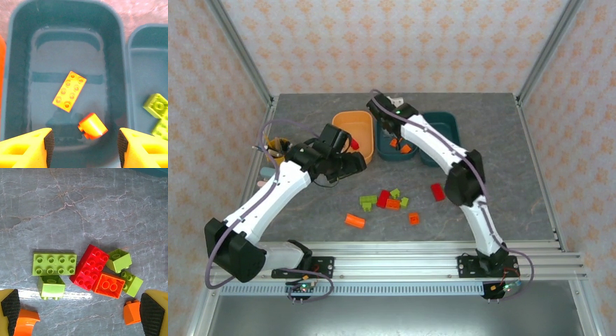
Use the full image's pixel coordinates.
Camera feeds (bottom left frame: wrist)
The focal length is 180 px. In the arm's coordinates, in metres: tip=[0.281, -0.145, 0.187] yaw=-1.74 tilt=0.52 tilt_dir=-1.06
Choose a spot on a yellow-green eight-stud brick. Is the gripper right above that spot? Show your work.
Yellow-green eight-stud brick: pixel (54, 264)
Where the gripper would land: (29, 241)
Offset right in the image ≈ 0.031 m
Offset up in the image ≈ -0.035 m
Image right, in the arm's axes = (cos(yaw), sin(yaw)) = (cos(-1.74), sin(-1.74)) = (-0.168, -0.986)
Image up, in the arm's axes = (-sin(yaw), cos(yaw)) = (0.986, -0.168)
Move = offset right × image right + offset up × image up = 0.031 × (-0.168, -0.986) + (-0.035) × (0.986, -0.168) = (-0.040, -0.025) m
Target = tip + move = (0.281, -0.145) + (-0.040, -0.025) = (0.241, -0.170) m
Distance to move = √((-0.040)² + (-0.025)²) = 0.047 m
Lined up (within 0.02 m)? 0.047 ≥ 0.02, so no
